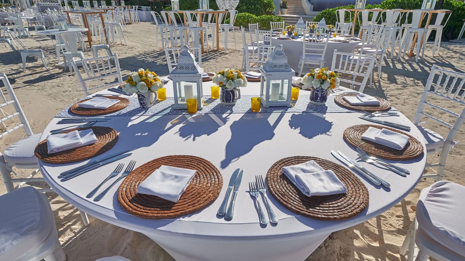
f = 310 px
| estimated depth of the woven rattan placemat at (188, 198) | 36.1 inches |
| deeper object, the butter knife at (234, 195) vs the silver knife at (92, 163) | The silver knife |
| the butter knife at (234, 195) distance from the woven rattan placemat at (188, 198) | 5.4 inches |
| est. distance the silver knife at (92, 163) to pixel (165, 216) | 15.7 inches |
| the white cloth napkin at (313, 178) or pixel (4, 159) farther away | Pixel (4, 159) |
| pixel (28, 155) camera range | 60.6 inches |
| pixel (165, 216) depth from viewpoint | 33.6 inches |
| measured distance the white cloth napkin at (313, 178) to pixel (4, 159) | 59.9 inches |
